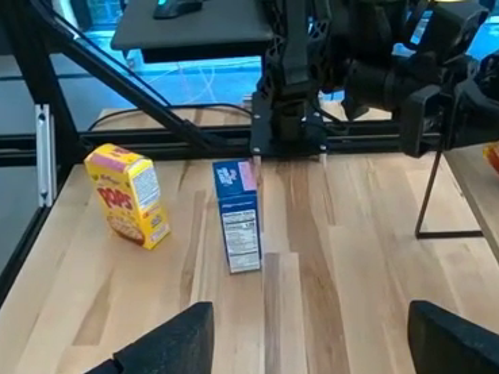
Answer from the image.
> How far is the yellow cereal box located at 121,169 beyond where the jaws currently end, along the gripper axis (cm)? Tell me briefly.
40.4 cm from the fingertips.
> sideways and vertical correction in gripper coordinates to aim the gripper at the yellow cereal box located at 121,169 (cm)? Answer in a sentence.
It's 18.7 cm to the left and 4.1 cm down in the gripper's frame.
